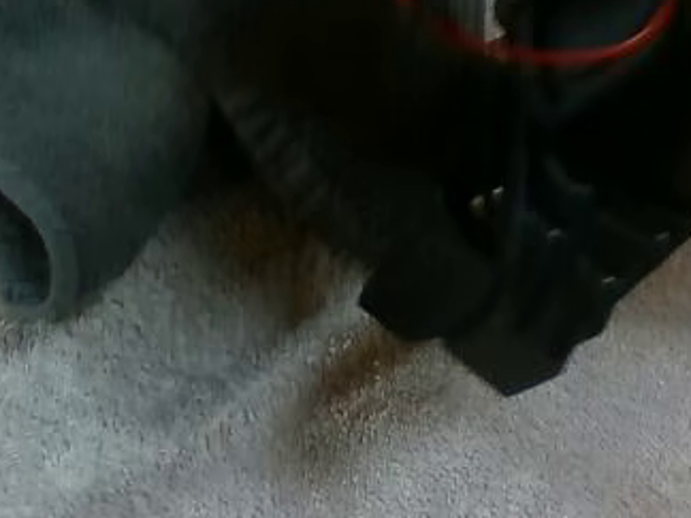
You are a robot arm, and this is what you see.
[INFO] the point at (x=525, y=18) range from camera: 254mm.
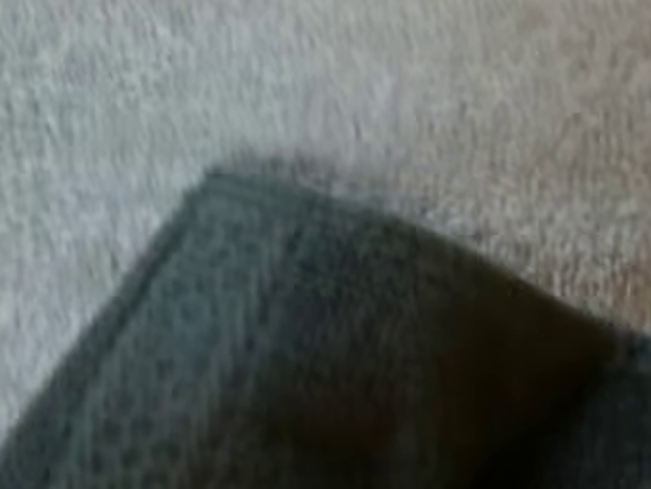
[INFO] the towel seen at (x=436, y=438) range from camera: 159mm.
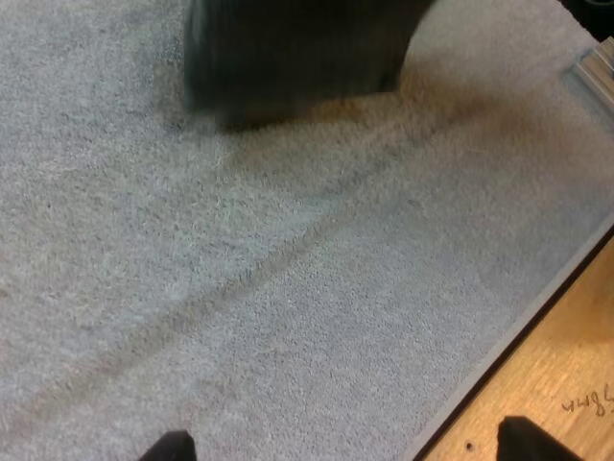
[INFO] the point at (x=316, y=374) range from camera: 327mm.
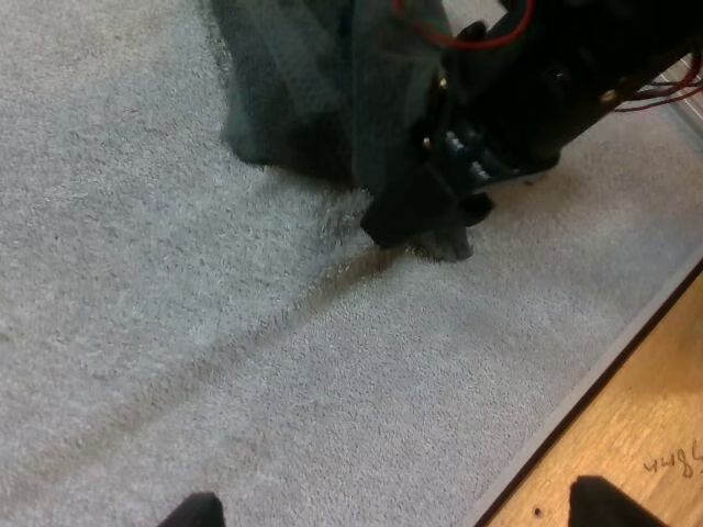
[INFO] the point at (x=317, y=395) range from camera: 326mm.
